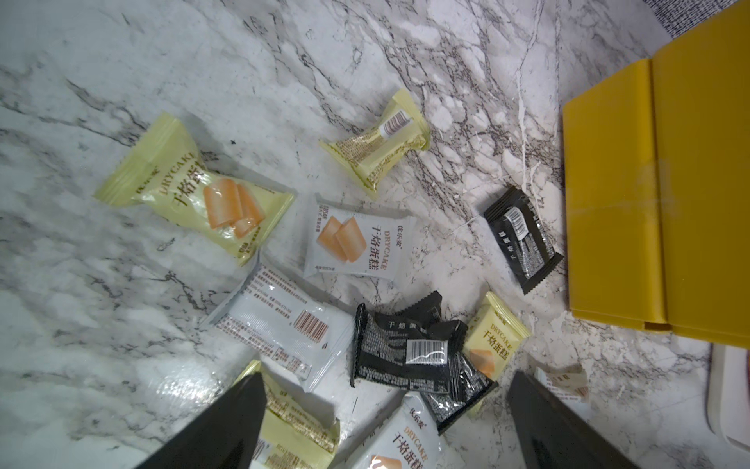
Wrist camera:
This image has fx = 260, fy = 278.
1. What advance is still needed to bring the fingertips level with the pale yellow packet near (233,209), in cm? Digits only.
7.9
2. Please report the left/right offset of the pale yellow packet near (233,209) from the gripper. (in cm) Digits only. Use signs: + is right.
-8.6
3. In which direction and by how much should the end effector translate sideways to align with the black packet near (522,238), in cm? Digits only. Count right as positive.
+11.8
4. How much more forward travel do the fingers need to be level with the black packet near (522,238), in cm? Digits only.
13.8
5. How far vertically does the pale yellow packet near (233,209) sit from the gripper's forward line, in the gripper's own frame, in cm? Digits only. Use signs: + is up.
+3.5
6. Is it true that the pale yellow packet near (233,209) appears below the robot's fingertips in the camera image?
no
